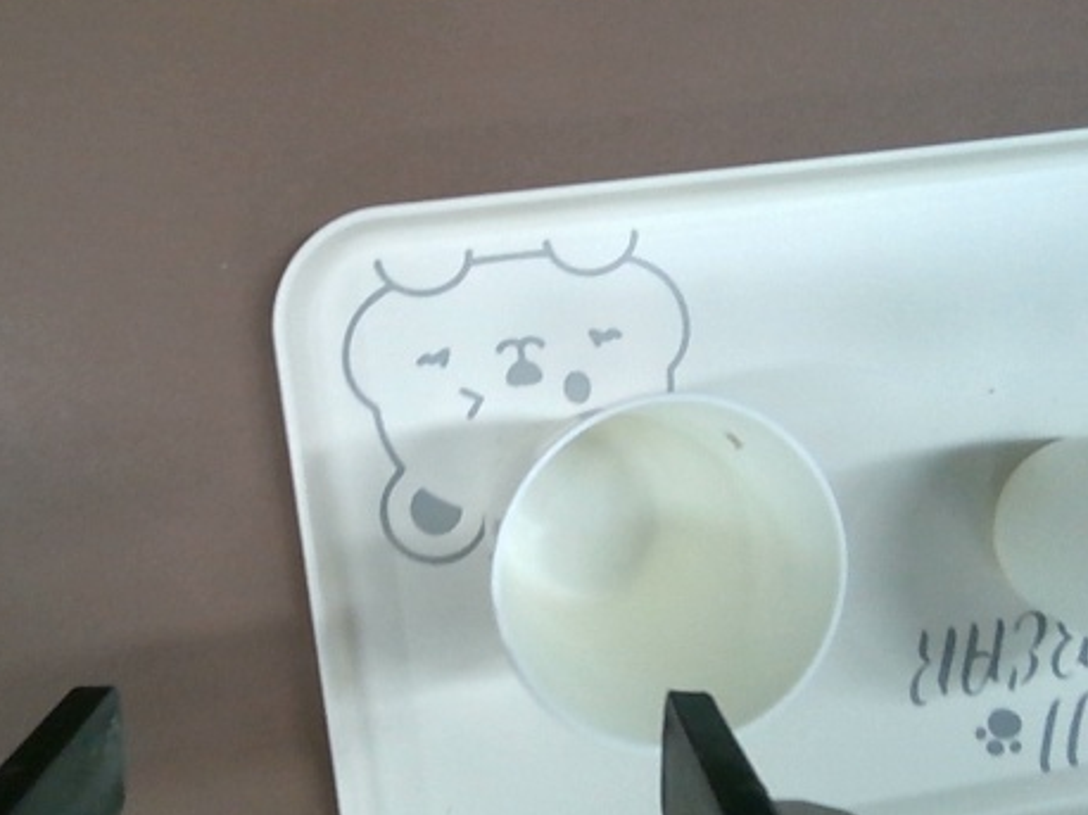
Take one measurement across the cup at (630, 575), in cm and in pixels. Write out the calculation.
True span ≈ 9.8 cm
Opposite edges: (496, 606), (841, 528)
Apparent span = √((841 - 496)² + (606 - 528)²) = 354 px
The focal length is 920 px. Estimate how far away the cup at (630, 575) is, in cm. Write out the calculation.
Distance from the camera = focal length × true span / apparent span = 920 × 9.8 / 354 = 25.5 cm
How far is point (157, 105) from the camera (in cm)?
26.3
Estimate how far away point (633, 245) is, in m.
0.27
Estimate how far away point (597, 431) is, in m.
0.27
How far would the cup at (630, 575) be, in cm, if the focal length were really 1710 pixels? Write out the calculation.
Distance from the camera = focal length × true span / apparent span = 1710 × 9.8 / 354 = 47.3 cm
